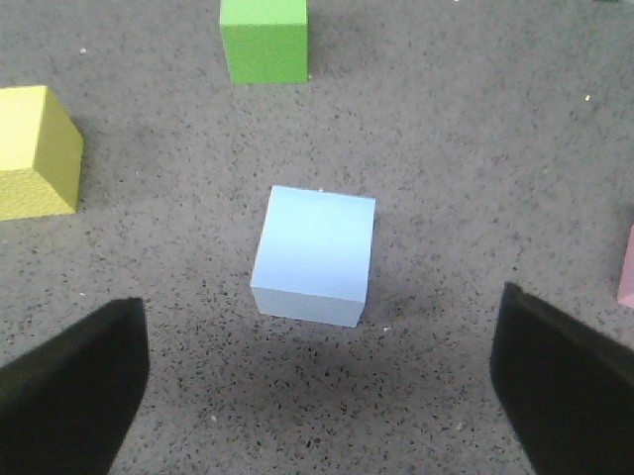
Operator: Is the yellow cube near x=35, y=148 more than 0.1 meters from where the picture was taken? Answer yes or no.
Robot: Yes
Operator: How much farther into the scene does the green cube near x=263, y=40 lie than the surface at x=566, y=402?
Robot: 0.268 meters
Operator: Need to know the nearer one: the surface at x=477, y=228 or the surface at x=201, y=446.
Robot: The surface at x=201, y=446
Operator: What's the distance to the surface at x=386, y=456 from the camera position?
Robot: 0.271 meters
